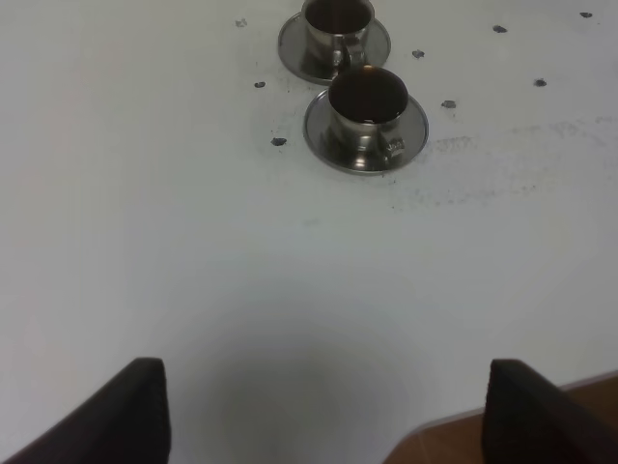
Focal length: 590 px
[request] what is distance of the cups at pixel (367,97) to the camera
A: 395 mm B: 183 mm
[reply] A: 395 mm
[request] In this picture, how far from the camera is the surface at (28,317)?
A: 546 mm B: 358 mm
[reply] B: 358 mm
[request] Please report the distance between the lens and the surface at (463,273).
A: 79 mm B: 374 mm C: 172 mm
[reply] B: 374 mm
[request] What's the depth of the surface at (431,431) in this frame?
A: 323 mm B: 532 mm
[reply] A: 323 mm
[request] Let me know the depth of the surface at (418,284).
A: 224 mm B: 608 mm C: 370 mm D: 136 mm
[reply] C: 370 mm
